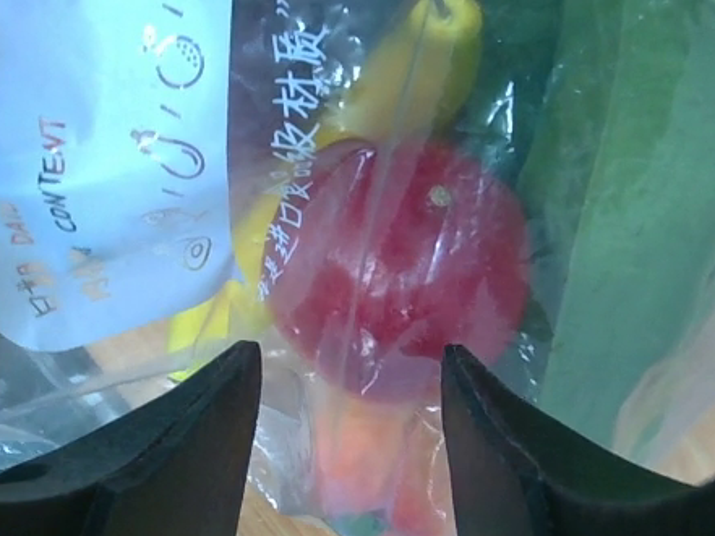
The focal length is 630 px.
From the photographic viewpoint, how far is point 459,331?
161mm

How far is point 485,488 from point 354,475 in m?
0.104

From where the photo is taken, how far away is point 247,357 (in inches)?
5.33

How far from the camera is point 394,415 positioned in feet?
0.580

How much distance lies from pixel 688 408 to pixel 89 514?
0.222m

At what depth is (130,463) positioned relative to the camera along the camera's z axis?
3.09 inches

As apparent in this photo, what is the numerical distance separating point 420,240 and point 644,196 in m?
0.054

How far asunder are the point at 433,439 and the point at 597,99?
0.333 ft

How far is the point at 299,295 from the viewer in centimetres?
16.6

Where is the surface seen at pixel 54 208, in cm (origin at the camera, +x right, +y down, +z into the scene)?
(-5.9, -1.2, 12.4)

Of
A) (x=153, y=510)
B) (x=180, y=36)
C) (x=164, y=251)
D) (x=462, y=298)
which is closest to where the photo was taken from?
(x=153, y=510)

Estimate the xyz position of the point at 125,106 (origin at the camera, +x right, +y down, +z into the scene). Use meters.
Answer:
(-0.043, -0.030, 0.119)

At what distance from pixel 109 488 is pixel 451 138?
4.73 inches

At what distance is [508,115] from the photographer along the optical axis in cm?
16.3

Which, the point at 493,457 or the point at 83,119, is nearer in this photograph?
the point at 493,457

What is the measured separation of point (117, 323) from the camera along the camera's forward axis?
14.5 centimetres

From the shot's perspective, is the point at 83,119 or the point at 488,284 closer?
the point at 83,119

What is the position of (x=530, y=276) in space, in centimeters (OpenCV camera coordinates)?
(4.5, 0.2, 16.2)

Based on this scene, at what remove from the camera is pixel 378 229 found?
0.158 meters

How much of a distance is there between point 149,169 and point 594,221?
10.1cm

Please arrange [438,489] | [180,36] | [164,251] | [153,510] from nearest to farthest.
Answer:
1. [153,510]
2. [180,36]
3. [164,251]
4. [438,489]

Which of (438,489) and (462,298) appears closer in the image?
(462,298)

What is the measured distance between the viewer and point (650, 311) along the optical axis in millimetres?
152
